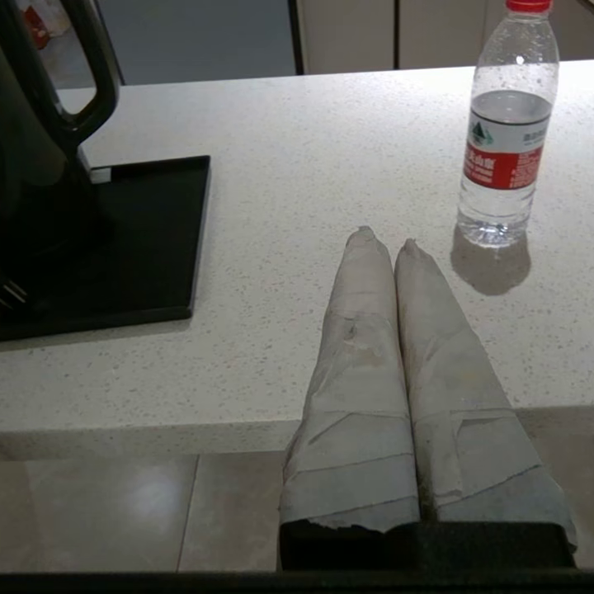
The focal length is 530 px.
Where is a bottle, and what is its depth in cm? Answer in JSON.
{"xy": [506, 141], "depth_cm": 39.7}
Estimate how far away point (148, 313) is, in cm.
41.1
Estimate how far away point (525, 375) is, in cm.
36.5
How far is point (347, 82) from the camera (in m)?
0.734
